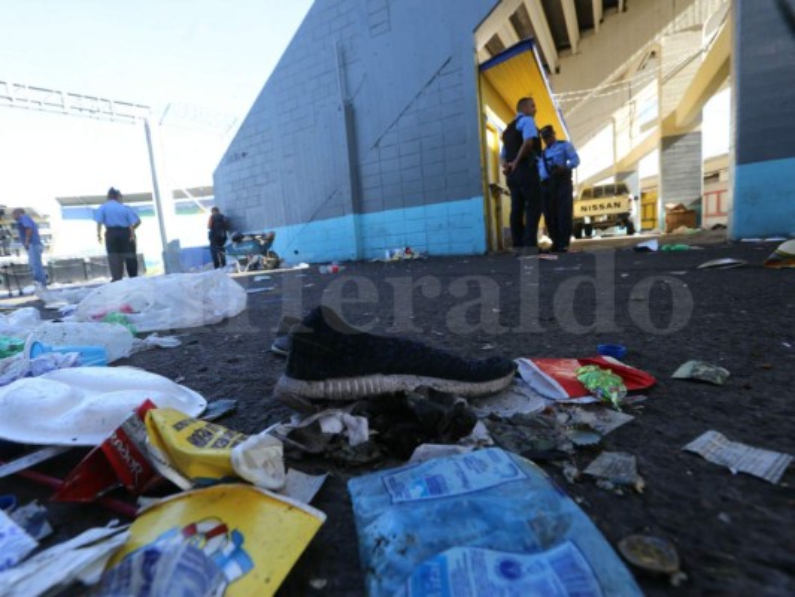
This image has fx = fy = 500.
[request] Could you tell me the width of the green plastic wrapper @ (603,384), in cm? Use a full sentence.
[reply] Measured across, the green plastic wrapper @ (603,384) comes to 3.3 centimeters.
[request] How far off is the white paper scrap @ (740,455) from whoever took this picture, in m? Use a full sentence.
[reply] The white paper scrap @ (740,455) is at a depth of 0.424 meters.
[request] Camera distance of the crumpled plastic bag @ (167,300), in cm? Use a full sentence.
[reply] Relative to the camera, the crumpled plastic bag @ (167,300) sits at a depth of 124.8 centimeters.
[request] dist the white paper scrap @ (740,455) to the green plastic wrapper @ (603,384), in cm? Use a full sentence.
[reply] A straight line from the white paper scrap @ (740,455) to the green plastic wrapper @ (603,384) would be 14.7 centimeters long.
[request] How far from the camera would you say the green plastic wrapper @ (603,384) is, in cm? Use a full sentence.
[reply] From the viewpoint of this photo, the green plastic wrapper @ (603,384) is 55.0 centimeters away.
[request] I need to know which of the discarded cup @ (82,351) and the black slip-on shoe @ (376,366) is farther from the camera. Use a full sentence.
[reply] In terms of distance to the camera, between the discarded cup @ (82,351) and the black slip-on shoe @ (376,366) the larger belongs to the discarded cup.
